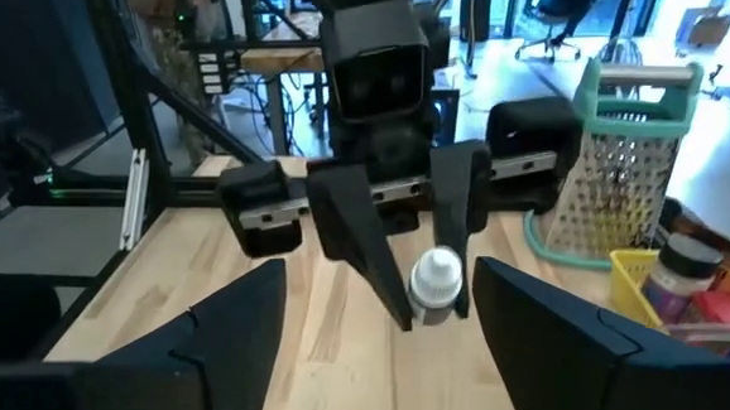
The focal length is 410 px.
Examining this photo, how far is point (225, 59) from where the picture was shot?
1658mm

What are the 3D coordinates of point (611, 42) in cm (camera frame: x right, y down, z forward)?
(217.0, -143.4, 369.3)

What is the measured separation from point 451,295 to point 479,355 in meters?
0.323

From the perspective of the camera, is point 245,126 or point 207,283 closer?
point 207,283

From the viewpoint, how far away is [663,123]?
0.450 m

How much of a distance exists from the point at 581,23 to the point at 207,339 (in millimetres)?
4475

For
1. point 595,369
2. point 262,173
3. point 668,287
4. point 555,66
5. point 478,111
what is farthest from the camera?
point 555,66

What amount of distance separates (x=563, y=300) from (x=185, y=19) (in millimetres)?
1843

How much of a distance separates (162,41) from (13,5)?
1466mm

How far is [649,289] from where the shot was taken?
417 millimetres

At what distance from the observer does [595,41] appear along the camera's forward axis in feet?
12.473

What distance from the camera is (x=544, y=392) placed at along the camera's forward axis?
0.077 meters

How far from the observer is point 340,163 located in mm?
220

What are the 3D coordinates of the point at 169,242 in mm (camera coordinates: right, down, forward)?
(-289, 56, 596)

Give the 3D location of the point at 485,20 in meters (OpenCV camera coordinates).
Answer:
(1.118, -1.715, 3.879)

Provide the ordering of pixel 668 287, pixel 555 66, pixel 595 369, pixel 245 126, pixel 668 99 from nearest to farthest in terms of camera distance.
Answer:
pixel 595 369, pixel 668 287, pixel 668 99, pixel 245 126, pixel 555 66

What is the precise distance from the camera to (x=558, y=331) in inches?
2.84

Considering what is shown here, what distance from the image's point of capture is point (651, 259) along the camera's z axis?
18.37 inches

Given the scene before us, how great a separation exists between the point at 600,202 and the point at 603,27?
4.002 metres

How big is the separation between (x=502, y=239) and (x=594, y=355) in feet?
1.818

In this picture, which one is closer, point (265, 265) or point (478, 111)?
point (265, 265)

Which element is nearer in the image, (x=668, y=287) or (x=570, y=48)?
(x=668, y=287)

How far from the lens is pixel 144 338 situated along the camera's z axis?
64mm
